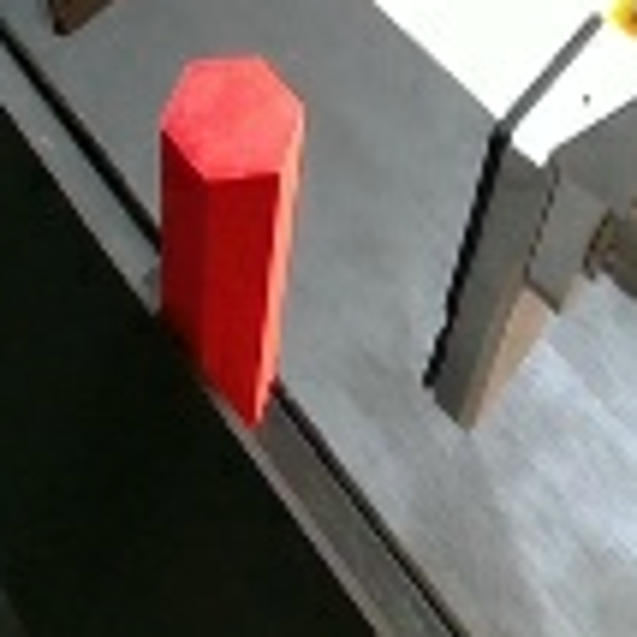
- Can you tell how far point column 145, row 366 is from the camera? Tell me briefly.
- Maybe 16.1 cm.
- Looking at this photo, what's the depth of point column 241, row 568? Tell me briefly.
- Approximately 15.0 cm.
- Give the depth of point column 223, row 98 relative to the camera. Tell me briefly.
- Maybe 14.6 cm.
